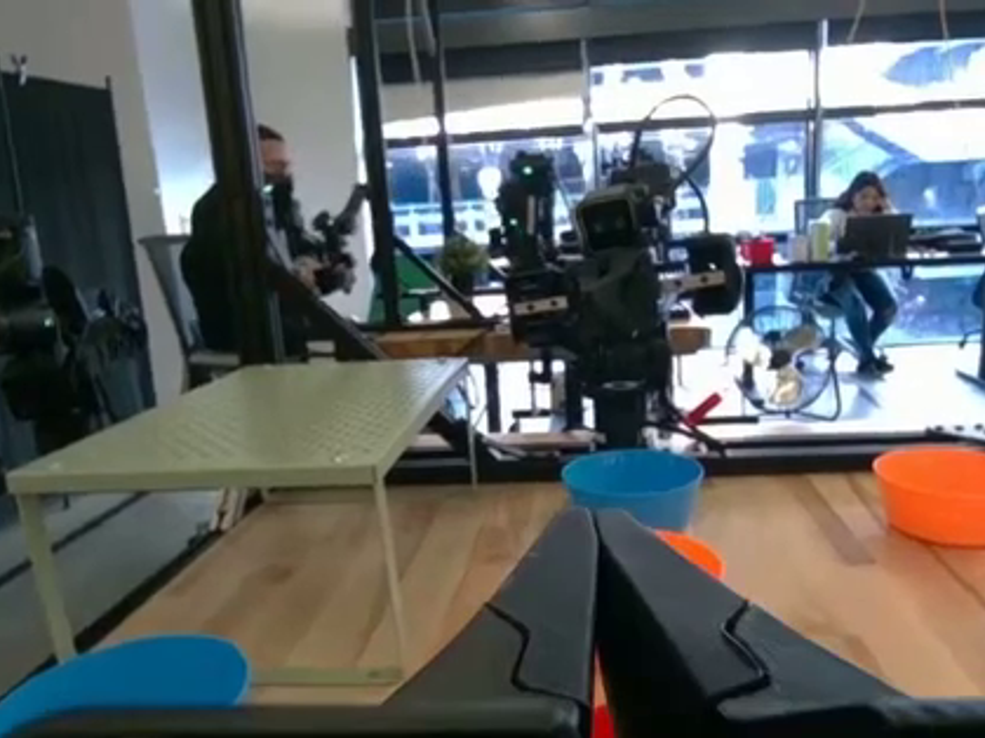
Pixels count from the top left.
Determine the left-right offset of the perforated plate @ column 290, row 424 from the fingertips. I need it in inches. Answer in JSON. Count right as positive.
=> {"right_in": -6.7}
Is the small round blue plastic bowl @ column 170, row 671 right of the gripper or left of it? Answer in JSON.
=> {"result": "left"}
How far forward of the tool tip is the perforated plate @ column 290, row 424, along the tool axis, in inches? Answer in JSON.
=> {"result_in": 14.6}
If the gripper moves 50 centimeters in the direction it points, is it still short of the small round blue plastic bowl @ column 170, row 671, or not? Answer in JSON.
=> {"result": false}
